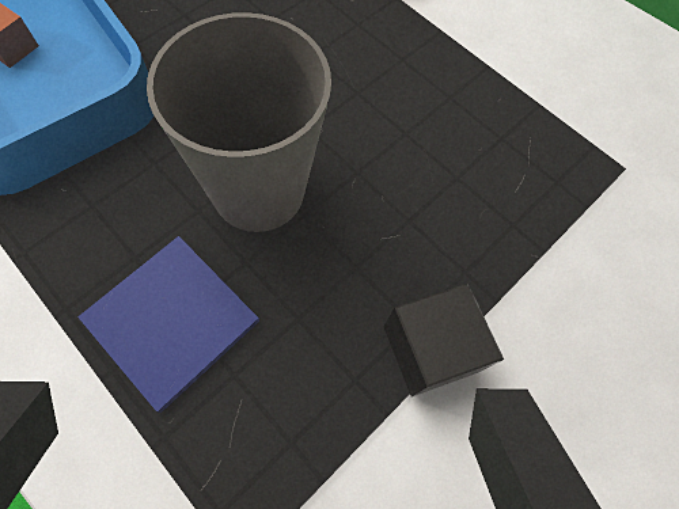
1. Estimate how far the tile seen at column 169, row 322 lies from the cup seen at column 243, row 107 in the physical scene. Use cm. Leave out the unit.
14.2
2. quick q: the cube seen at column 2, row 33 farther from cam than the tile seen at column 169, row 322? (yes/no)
yes
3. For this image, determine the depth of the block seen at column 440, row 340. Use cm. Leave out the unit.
27.0
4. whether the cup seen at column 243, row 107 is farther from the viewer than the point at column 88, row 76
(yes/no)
no
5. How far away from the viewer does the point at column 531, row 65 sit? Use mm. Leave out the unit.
409
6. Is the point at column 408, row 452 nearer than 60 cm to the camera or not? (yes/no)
yes
